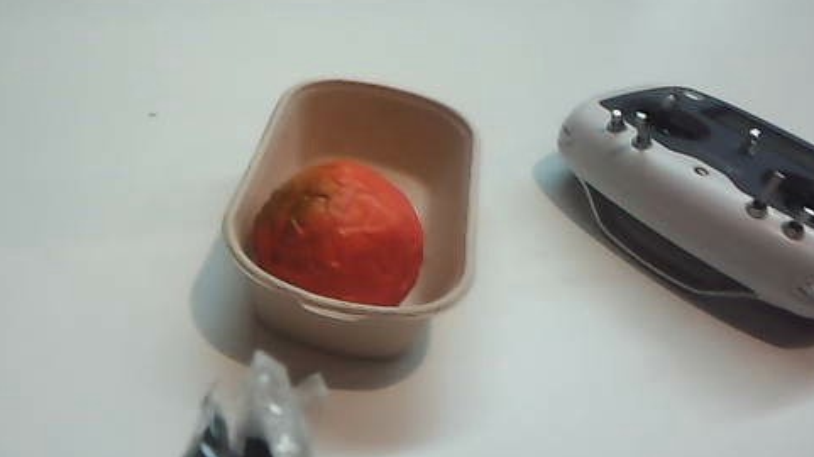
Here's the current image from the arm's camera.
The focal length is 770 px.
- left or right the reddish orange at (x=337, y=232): right
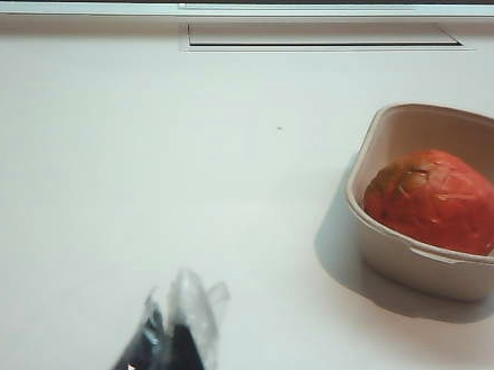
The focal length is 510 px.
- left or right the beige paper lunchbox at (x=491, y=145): right
